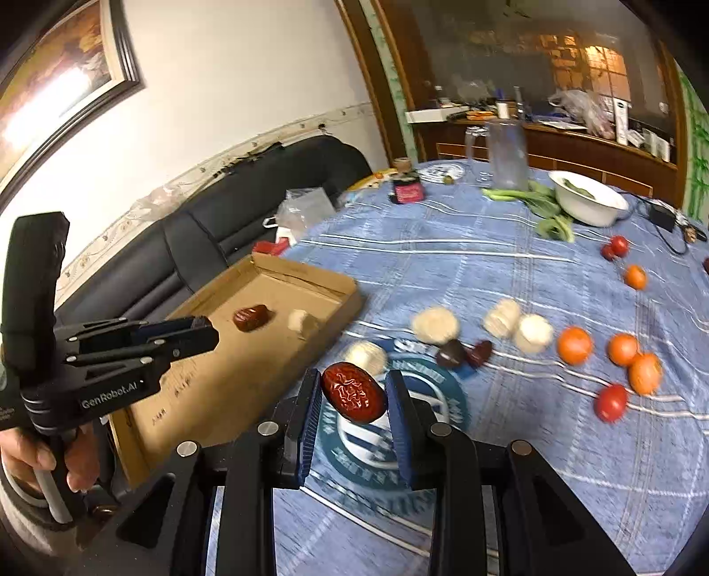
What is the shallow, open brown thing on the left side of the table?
It is a cardboard box or box lid.
Which is at a greater distance from the camera, the glossy red date located at column 353, row 395 or the blue tablecloth located at column 443, row 266?
blue tablecloth
Let me know the depth of the point at column 514, row 400. Use millimetres.
175
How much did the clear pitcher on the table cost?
Can't tell from the photo.
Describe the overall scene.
A table covered with a blue denim-look cloth holds small fruits, pale round slices, leafy greens, a white bowl and an open cardboard box. In the foreground, a dark gripper is holding a wrinkled reddish-brown fruit, and a hand holds another black device at the left. Behind the table are a black padded sofa and a wooden-framed mirror or window.
